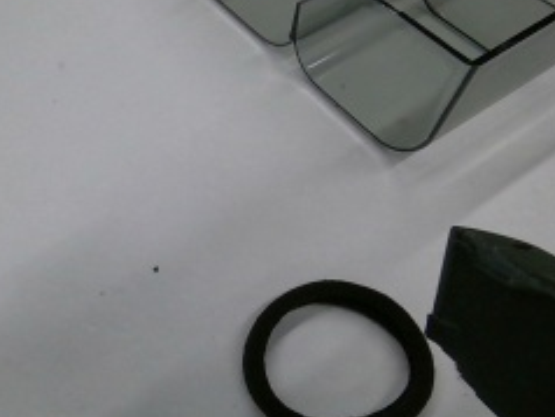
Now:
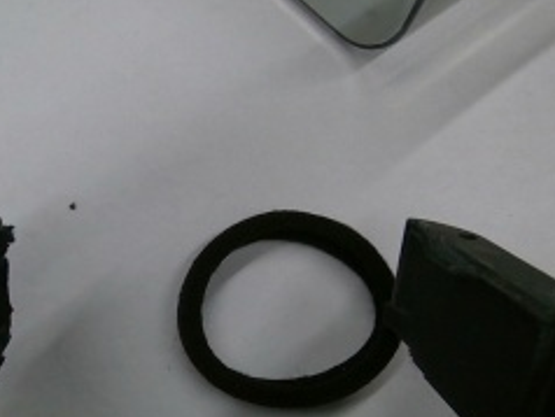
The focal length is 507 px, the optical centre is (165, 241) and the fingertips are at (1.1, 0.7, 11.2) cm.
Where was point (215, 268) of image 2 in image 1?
[275, 324]
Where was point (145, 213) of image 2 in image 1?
[216, 277]
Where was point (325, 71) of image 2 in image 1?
[363, 167]
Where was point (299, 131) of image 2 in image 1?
[344, 216]
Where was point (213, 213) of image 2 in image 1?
[272, 279]
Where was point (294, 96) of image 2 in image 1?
[339, 187]
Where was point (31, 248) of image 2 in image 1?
[118, 301]
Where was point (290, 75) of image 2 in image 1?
[333, 170]
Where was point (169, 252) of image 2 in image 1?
[235, 310]
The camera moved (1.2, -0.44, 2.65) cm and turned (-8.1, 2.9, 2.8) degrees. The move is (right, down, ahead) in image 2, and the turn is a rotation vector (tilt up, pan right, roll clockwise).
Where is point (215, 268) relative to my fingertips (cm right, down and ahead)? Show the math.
Same point in image 1: (275, 324)
Lens distortion: small
Without the rotation = (275, 324) rotated by (8.1, -2.9, -2.8) degrees = (249, 246)
Shift in x = 249 - 215 = 34 px
Pixels from centre = 249 - 165 = 84 px
Depth = (focal length · move right - pixels from centre · move ahead) / shift = (507 · 1.2 - 84 · 2.65) / 34 = (608.4 - 222.6) / 34 = 385.8 / 34 = 11.3 cm
Right of the camera = (x - centre x) · depth / focal length = (215 - 165) · 11.3 / 507 = 1.1 cm
Down from the camera = (y - centre y) · depth / focal length = (268 - 241) · 11.3 / 507 = 0.6 cm
From the fingertips = (right, down, depth) - fingertips = (1.1, 0.6, 11.3) - (1.1, 0.7, 11.2) = (0.0, -0.1, 0.1) cm
If I closed now, would that point be between the fingertips? yes
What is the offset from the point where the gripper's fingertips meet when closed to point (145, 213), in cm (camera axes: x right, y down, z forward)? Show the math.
Same point in image 1: (216, 277)
Lens distortion: small
Without the rotation = (216, 277) rotated by (8.1, -2.9, -2.8) degrees = (190, 203)
Shift in x = 190 - 145 = 45 px
Pixels from centre = 190 - 165 = 25 px
Depth = (focal length · move right - pixels from centre · move ahead) / shift = (507 · 1.2 - 25 · 2.65) / 45 = (608.4 - 66.25) / 45 = 542.15 / 45 = 12.0 cm
Right of the camera = (x - centre x) · depth / focal length = (145 - 165) · 12.0 / 507 = -0.5 cm
Down from the camera = (y - centre y) · depth / focal length = (213 - 241) · 12.0 / 507 = -0.7 cm
From the fingertips = (right, down, depth) - fingertips = (-0.5, -0.7, 12.0) - (1.1, 0.7, 11.2) = (-1.6, -1.4, 0.8) cm
If I closed now, would that point be between the fingertips? maybe
